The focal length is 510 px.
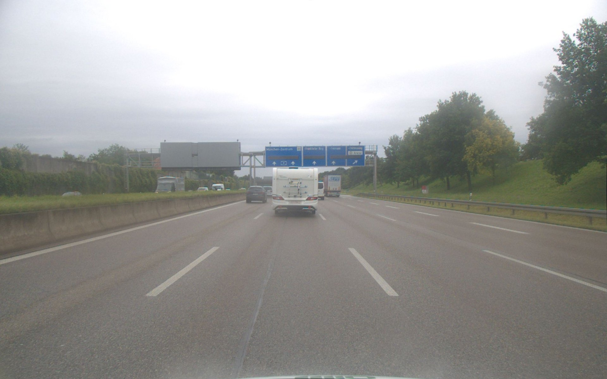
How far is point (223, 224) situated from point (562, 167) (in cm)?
2882

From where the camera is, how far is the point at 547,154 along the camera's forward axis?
3965 centimetres

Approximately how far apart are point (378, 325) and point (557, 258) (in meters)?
7.88

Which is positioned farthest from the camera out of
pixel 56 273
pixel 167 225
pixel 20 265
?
pixel 167 225

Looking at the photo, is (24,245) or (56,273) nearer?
(56,273)

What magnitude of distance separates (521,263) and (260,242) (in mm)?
6931

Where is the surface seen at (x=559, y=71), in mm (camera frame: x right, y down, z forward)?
(19412, -8474, 39560)

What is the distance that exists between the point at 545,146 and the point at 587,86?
590 cm

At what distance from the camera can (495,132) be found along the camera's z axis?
6533cm

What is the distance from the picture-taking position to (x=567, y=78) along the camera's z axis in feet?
129

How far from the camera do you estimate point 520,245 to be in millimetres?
14609

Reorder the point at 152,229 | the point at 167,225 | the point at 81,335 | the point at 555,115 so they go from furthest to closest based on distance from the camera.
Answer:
the point at 555,115 > the point at 167,225 > the point at 152,229 > the point at 81,335

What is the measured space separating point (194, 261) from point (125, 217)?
31.9 feet

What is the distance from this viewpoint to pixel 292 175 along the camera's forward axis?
26000mm

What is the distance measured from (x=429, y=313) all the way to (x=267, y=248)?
7.03 m

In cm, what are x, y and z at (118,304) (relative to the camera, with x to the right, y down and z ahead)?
(-249, 148, 670)

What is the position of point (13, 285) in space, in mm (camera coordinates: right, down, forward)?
(-4473, 1441, 7732)

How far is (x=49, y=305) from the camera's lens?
260 inches

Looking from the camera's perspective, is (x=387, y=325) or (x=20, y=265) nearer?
(x=387, y=325)

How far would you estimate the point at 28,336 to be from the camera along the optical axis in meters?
5.21

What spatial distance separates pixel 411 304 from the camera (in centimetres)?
681

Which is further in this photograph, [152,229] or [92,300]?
[152,229]

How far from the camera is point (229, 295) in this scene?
7.39 meters
